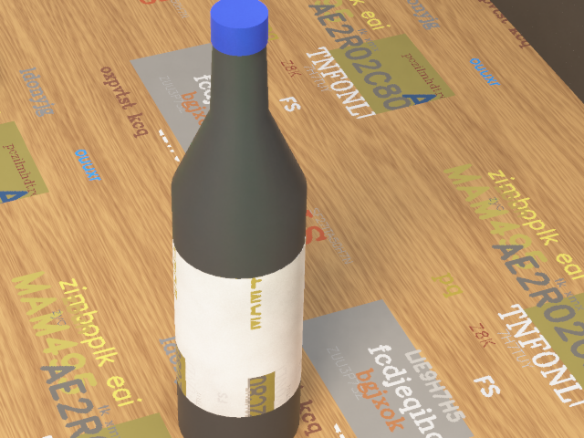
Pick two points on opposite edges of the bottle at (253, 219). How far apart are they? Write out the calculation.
Real size ≈ 7.4 cm
Edge pixels: (172, 219), (306, 219)
Apparent size = 306 − 172 = 134 px
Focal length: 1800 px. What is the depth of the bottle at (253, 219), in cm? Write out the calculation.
Depth = focal length × real size ÷ apparent size = 1800 × 7.4 ÷ 134 = 99.4 cm
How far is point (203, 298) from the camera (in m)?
1.015
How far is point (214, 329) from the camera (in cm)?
102.7
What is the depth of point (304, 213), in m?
1.005
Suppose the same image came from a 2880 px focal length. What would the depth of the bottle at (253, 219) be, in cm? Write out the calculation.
Depth = focal length × real size ÷ apparent size = 2880 × 7.4 ÷ 134 = 159.0 cm
